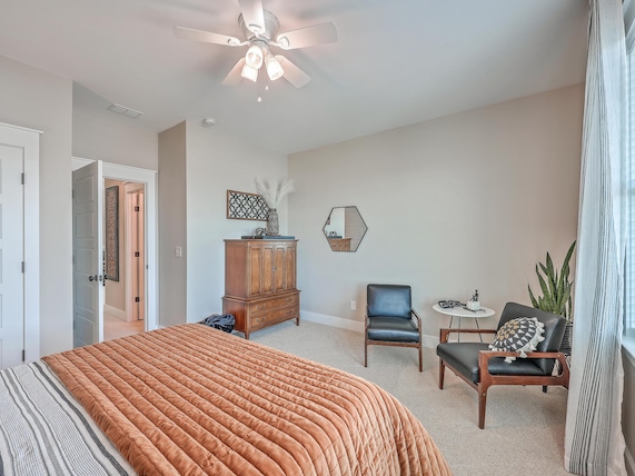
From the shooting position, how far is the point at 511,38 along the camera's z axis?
6.90ft

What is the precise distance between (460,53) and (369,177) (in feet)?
6.21

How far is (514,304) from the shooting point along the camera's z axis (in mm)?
2591

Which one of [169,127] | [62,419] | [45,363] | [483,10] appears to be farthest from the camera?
[169,127]

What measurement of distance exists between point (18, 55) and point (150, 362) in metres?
2.67

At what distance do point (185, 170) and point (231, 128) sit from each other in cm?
84

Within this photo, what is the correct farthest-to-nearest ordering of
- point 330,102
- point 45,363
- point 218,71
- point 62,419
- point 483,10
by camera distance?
1. point 330,102
2. point 218,71
3. point 483,10
4. point 45,363
5. point 62,419

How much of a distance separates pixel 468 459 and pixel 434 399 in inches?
25.3

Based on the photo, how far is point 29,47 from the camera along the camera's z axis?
2.06 metres

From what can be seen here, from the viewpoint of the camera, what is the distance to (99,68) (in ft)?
7.68

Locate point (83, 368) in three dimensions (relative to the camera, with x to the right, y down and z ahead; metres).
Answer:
(-1.19, 0.66, 1.39)

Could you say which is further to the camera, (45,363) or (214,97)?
(214,97)

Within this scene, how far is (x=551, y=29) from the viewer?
6.65ft

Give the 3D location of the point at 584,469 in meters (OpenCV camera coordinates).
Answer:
(1.48, 1.29, 1.66)

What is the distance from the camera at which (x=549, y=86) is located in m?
2.80

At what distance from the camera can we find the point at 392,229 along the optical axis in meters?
3.85

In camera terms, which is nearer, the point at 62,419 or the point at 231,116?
the point at 62,419

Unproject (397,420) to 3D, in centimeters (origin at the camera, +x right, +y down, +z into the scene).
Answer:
(35, 82, 129)

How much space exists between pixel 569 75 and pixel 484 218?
55.8 inches

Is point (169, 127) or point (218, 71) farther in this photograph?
point (169, 127)

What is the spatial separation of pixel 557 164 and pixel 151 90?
4.02 m

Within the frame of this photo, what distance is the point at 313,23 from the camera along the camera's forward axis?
6.40 feet

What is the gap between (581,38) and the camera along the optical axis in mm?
2147
